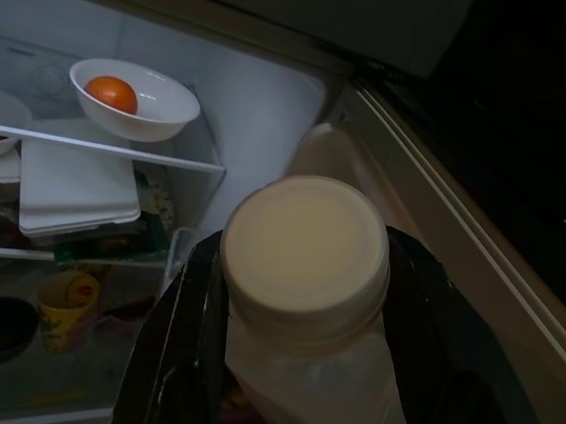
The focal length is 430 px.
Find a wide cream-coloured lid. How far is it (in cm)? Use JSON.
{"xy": [305, 244], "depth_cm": 8.7}
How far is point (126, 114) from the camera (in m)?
0.468
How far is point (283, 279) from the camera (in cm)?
8.2
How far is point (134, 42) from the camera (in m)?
0.681
